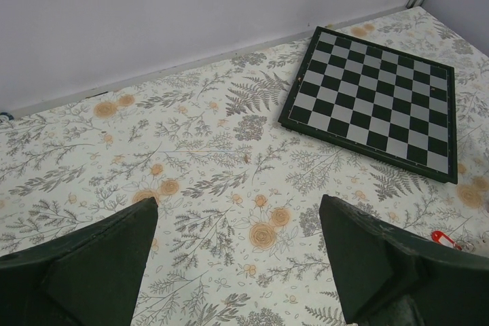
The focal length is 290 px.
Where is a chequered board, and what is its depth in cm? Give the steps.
Position in the image: (371, 100)
Endpoints: (299, 72), (454, 127)
Size in pixels = √((454 − 299)² + (127 − 72)²) = 164 px
Actual size ≈ 31.2 cm
Distance = focal length × actual size ÷ size in pixels = 290 × 31.2 ÷ 164 = 55.2 cm
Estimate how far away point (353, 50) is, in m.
0.641
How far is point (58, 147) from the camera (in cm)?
47.6
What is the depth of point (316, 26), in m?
0.718
